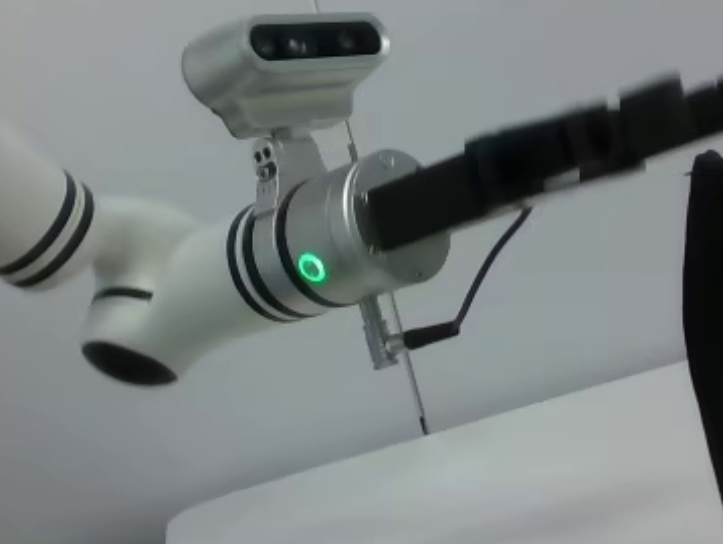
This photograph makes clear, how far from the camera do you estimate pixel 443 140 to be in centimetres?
83.4

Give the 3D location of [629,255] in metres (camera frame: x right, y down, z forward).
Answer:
(0.188, -0.011, 0.859)

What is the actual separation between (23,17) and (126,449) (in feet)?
0.97

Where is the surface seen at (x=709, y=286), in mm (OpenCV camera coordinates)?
(100, 4, 354)

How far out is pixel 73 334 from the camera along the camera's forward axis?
32.33 inches

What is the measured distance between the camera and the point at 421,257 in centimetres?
49.6

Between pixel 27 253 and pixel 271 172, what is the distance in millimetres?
113

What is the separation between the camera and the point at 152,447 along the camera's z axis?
2.745ft

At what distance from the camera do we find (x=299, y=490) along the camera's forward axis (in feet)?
2.60

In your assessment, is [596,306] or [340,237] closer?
[340,237]

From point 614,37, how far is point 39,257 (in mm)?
460

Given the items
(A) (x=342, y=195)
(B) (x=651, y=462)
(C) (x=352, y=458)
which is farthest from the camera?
(C) (x=352, y=458)

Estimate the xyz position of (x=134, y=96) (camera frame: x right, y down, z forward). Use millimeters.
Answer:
(-150, -116, 808)

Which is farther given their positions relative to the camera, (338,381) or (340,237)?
(338,381)

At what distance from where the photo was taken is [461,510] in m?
0.68

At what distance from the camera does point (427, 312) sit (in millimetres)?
851

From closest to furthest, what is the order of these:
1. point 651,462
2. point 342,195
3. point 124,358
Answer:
point 342,195 → point 124,358 → point 651,462

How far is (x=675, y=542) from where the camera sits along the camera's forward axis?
0.57 m

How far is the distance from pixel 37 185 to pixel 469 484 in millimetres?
323

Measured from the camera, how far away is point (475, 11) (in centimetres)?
82.5

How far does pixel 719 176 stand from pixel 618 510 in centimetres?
31.5

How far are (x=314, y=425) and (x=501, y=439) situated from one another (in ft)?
0.45

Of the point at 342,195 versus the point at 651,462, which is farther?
the point at 651,462
